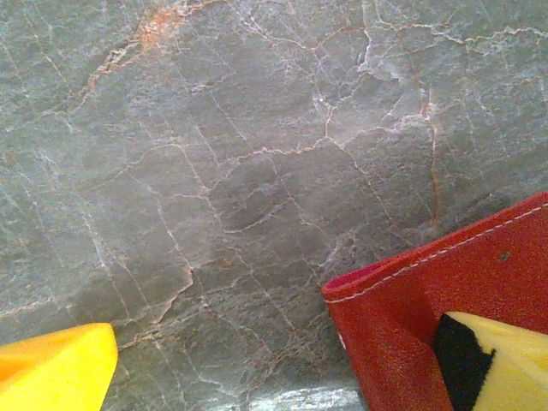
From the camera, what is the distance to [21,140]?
0.097 m

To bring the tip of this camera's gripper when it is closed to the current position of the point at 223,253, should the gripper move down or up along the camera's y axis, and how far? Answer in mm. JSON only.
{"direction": "up", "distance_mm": 20}

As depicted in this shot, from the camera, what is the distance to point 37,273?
98mm

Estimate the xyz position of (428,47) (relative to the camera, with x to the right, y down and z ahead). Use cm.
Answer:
(4.9, -4.9, 10.3)

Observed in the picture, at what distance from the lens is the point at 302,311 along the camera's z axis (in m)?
0.103

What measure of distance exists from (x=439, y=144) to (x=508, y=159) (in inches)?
0.91

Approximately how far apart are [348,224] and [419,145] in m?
0.033

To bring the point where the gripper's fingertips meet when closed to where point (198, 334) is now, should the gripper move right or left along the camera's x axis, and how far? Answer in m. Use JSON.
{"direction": "left", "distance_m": 0.023}

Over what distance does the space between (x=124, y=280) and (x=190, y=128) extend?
1.93 inches

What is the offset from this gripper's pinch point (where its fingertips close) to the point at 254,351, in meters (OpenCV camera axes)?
(-0.006, 0.010, 0.009)

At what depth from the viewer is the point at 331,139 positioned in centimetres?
10.2

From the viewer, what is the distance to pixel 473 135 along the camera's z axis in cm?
10.5

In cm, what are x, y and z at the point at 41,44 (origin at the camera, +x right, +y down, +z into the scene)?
(-6.6, -4.7, 9.6)

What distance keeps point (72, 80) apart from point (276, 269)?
0.082 m

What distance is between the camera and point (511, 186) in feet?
0.348

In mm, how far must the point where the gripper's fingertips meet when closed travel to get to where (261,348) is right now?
13

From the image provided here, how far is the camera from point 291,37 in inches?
3.96

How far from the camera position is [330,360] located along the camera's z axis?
104mm

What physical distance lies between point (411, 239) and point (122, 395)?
100mm

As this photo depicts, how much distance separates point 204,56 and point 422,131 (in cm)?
7.0

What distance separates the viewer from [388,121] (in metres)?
0.103

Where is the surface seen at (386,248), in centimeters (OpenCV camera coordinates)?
(3.6, 1.3, 10.4)
